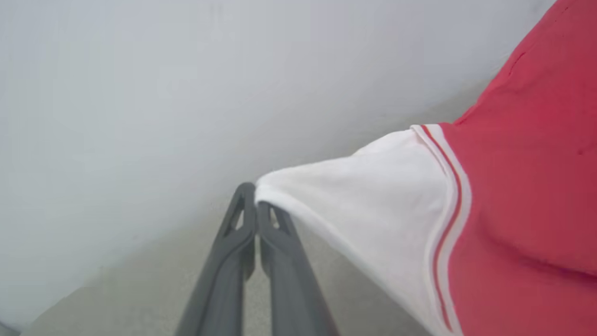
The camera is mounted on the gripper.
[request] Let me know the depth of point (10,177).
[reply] 42.8 centimeters
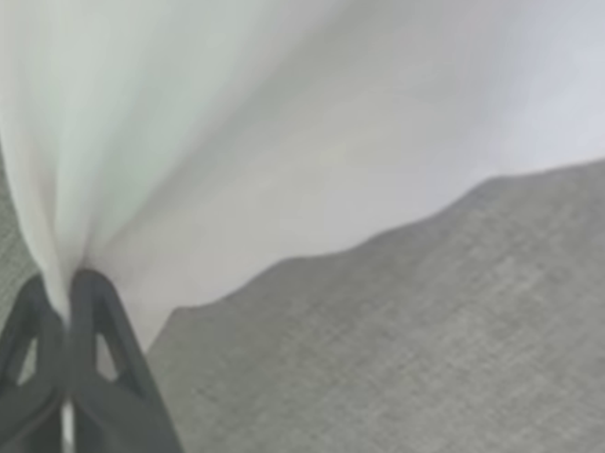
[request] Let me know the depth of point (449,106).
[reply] 11.2 centimeters
